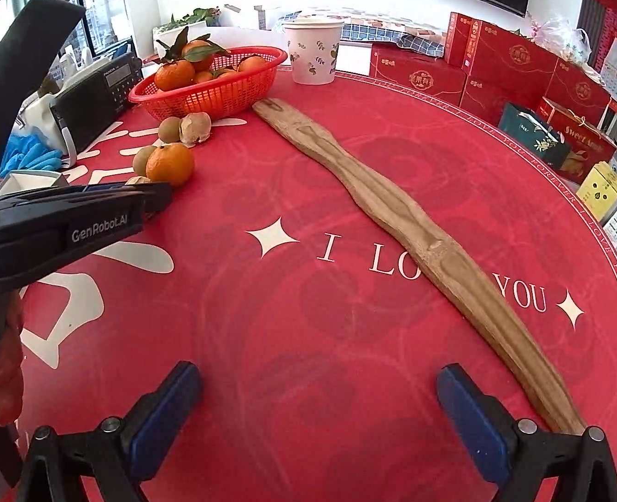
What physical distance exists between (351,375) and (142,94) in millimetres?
336

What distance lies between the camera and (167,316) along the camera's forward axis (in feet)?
0.41

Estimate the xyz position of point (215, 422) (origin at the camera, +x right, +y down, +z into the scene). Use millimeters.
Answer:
(-39, 68, 96)

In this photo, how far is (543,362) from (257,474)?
0.14 m

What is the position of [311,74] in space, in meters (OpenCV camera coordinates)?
(0.001, -0.212, 0.294)

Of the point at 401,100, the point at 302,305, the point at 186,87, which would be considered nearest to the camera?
the point at 302,305

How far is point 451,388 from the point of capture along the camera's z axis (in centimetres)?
8.8

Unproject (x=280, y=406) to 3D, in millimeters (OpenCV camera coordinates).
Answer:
(-12, 62, 101)

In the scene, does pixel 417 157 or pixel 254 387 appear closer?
pixel 254 387

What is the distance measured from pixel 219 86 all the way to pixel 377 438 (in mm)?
260

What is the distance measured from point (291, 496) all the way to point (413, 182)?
19.3 cm

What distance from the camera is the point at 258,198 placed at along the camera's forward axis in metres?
0.17

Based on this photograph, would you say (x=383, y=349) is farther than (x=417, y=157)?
No

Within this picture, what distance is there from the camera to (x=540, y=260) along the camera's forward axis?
143 millimetres

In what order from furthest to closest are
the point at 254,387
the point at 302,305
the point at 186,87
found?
1. the point at 186,87
2. the point at 302,305
3. the point at 254,387

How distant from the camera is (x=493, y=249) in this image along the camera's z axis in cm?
14.8

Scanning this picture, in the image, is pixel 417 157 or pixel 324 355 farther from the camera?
pixel 417 157

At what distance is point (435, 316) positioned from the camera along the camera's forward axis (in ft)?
0.40

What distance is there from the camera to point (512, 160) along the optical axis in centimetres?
21.8

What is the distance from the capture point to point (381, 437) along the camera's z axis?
91 millimetres

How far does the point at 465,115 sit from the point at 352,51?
4.056 feet

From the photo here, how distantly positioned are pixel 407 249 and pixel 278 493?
0.425ft

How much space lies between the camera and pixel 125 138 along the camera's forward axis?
0.851 ft
